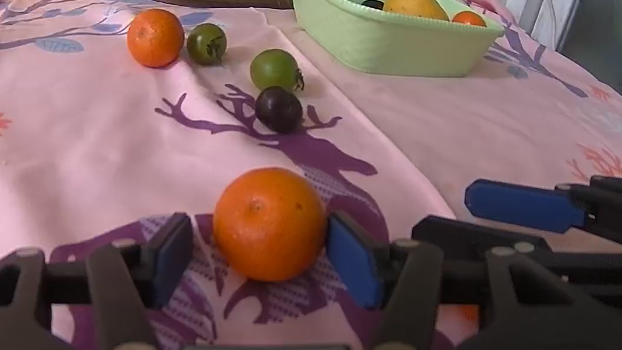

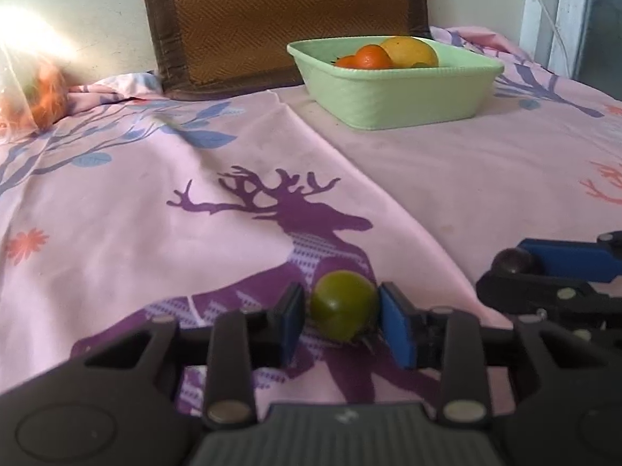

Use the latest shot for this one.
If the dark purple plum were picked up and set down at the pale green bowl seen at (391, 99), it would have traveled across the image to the left.
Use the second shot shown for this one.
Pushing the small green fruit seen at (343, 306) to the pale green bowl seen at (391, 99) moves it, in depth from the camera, farther
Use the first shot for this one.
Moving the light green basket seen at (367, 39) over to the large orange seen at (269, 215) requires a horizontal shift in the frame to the left.
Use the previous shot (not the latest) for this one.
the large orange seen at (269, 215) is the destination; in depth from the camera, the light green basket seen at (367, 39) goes closer
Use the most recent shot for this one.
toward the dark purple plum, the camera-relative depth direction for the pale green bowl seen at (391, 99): closer
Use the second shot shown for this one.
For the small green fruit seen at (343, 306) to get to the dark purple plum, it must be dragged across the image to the right.
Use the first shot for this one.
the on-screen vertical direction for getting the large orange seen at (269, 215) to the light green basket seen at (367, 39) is up
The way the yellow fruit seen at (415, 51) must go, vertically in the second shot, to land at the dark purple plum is down.
